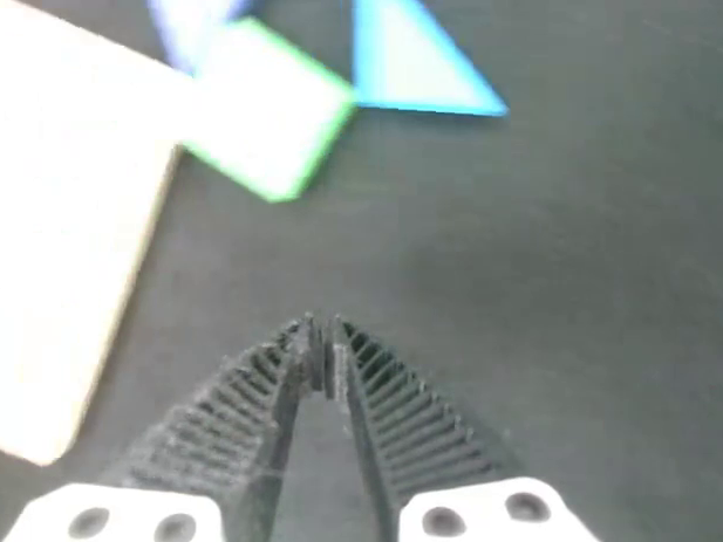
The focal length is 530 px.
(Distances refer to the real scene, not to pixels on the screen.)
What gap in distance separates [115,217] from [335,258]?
0.065m

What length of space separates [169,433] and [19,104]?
11.7 centimetres

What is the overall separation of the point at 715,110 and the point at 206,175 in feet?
0.486

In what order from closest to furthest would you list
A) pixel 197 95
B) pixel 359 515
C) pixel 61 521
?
pixel 61 521, pixel 197 95, pixel 359 515

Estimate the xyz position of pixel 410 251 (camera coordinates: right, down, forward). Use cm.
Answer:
(1.5, -0.6, 15.8)

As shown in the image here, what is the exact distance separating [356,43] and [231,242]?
2.66 inches

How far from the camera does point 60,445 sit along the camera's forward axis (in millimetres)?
164

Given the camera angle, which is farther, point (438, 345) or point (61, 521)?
point (438, 345)

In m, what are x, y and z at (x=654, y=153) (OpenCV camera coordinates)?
(0.085, -0.034, 0.155)

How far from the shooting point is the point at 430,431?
91 mm

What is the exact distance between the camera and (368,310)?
0.161m

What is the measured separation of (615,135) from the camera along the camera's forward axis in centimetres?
15.4

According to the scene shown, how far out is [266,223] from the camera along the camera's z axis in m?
0.157

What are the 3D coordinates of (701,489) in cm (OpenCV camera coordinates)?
(10.8, 7.0, 17.2)

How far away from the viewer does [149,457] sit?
0.276 ft

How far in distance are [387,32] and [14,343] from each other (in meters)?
0.141

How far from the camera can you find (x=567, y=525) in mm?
73

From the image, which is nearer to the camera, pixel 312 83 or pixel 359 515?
pixel 312 83

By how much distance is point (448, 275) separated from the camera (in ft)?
0.524

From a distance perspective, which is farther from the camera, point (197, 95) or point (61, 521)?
point (197, 95)

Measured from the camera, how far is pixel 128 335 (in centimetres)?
16.1

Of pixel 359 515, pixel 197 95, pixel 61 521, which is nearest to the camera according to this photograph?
pixel 61 521
